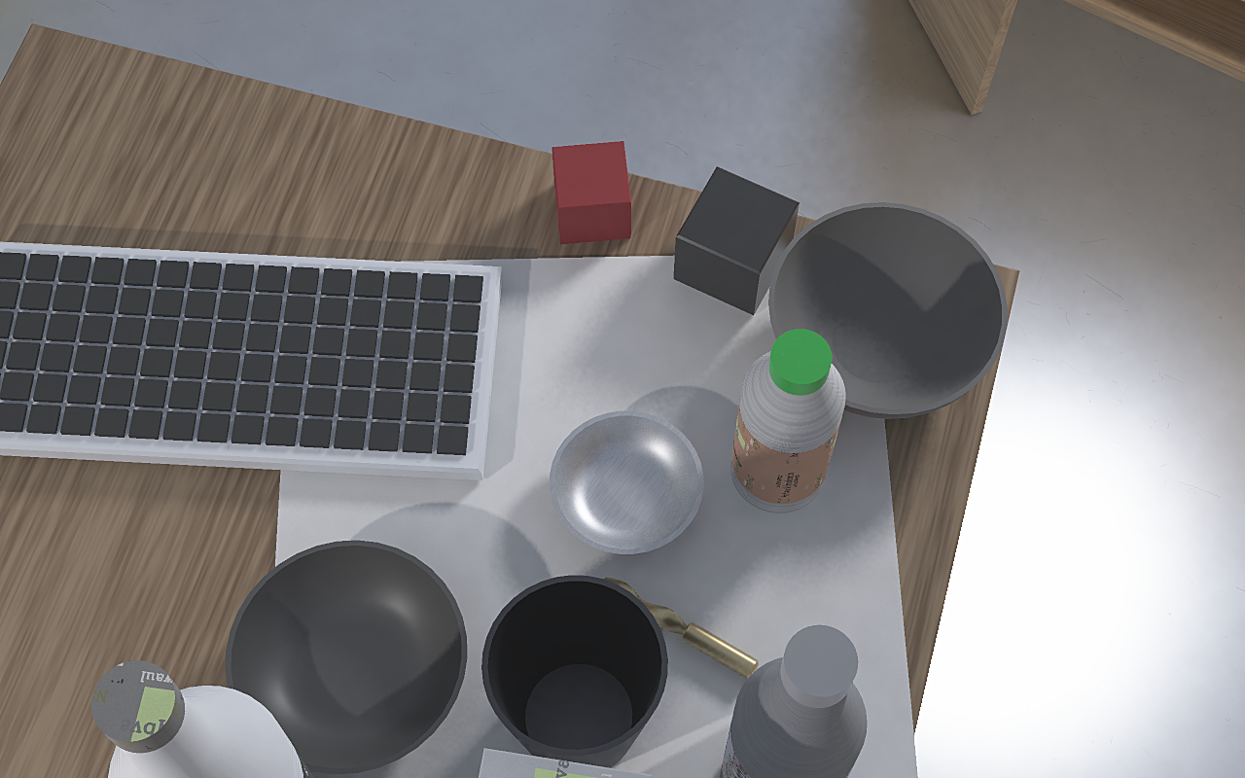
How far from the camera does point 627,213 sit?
106.2 cm

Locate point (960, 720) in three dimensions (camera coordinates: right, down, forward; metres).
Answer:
(0.356, 0.349, 1.930)

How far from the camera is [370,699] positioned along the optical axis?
0.964 meters

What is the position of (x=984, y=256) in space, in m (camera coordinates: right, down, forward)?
(0.203, -0.074, 1.025)

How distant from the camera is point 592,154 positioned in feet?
3.492

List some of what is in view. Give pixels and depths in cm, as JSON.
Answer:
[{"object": "cube", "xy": [591, 193], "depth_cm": 105.3}]

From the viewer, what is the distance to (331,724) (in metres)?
0.958

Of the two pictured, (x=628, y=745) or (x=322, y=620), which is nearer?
(x=628, y=745)

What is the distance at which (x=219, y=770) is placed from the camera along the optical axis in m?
0.722

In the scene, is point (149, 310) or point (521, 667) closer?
point (521, 667)

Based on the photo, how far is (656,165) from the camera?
7.274 ft

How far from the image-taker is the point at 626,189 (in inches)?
41.52

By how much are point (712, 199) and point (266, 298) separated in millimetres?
261

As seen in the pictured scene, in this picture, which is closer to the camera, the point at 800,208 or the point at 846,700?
the point at 846,700

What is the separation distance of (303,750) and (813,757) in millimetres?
286

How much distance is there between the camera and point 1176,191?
220.3cm

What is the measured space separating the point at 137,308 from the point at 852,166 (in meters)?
1.314

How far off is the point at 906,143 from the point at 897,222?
1.216 metres
